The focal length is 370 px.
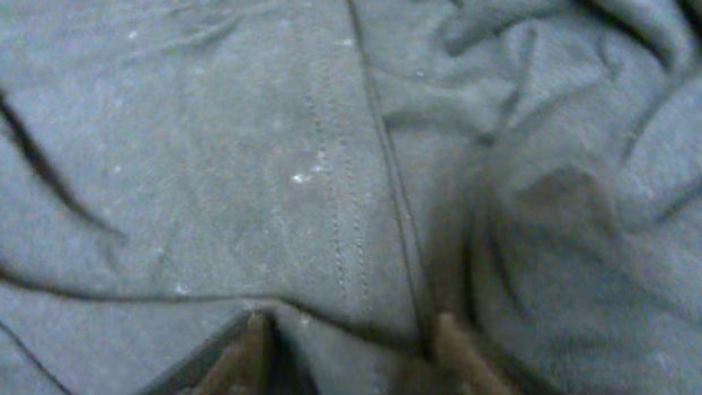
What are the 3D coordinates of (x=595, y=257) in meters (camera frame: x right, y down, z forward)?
(0.062, 0.015, 0.093)

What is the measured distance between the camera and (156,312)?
0.354 ft

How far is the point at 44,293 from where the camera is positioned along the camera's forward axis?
0.112 metres

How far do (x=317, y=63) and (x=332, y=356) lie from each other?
9.0cm

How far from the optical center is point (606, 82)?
0.359 ft

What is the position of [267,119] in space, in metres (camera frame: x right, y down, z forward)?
(-0.027, -0.026, 0.119)

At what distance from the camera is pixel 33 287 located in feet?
0.372

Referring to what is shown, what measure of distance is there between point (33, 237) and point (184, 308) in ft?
0.193

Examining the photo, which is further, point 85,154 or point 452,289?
point 85,154

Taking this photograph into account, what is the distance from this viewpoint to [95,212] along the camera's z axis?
4.64 inches

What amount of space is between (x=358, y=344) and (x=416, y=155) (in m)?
0.056

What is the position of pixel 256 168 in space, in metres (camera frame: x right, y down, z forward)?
(-0.030, -0.009, 0.116)

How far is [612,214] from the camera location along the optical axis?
3.75 inches

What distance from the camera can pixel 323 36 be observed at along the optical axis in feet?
0.406

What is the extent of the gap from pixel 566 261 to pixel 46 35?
0.192 m

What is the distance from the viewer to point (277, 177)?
11.4 cm

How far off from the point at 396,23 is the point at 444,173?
54mm

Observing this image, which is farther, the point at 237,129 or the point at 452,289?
the point at 237,129

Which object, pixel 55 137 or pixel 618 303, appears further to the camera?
pixel 55 137

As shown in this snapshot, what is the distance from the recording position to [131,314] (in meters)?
0.109

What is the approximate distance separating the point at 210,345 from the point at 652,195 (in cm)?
11.8
